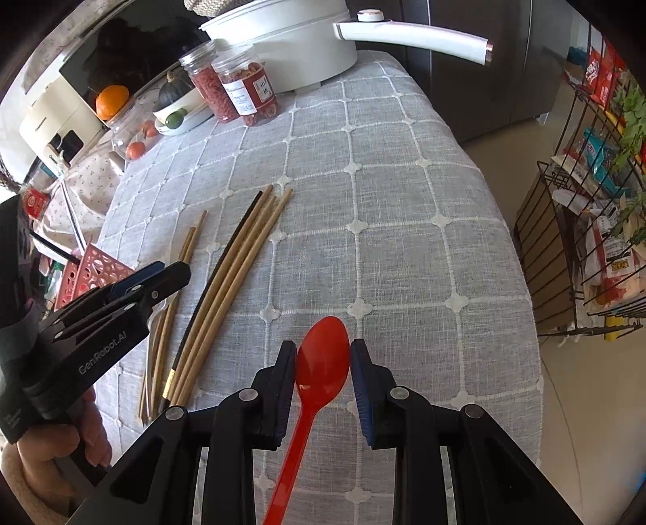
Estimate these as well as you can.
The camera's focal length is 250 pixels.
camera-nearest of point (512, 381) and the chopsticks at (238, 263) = point (512, 381)
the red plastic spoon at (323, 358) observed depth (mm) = 107
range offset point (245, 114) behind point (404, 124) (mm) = 42
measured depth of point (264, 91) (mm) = 246
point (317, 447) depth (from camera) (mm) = 148
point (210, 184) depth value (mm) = 269
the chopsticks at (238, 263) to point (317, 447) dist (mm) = 165
